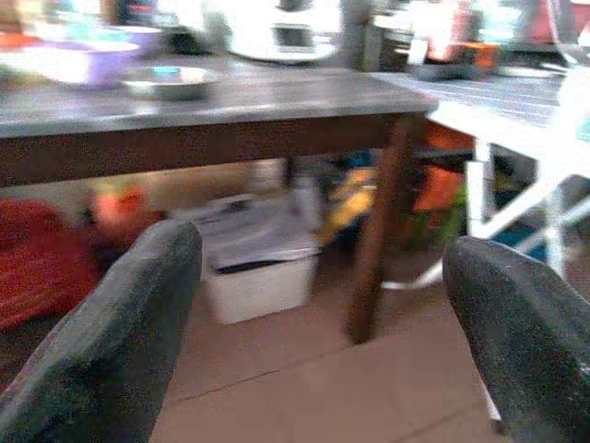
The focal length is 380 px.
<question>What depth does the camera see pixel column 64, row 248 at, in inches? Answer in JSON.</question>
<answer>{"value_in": 31.1}</answer>
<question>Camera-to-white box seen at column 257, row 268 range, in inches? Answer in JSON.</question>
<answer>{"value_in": 41.1}</answer>
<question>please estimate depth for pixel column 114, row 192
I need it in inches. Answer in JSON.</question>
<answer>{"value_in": 45.1}</answer>
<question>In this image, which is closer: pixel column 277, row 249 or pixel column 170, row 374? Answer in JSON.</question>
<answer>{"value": "pixel column 170, row 374"}</answer>
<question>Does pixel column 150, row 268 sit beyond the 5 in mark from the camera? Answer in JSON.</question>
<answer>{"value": false}</answer>
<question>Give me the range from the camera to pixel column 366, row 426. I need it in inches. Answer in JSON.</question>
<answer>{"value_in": 34.9}</answer>
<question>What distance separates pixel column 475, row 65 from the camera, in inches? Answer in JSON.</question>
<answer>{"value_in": 37.7}</answer>
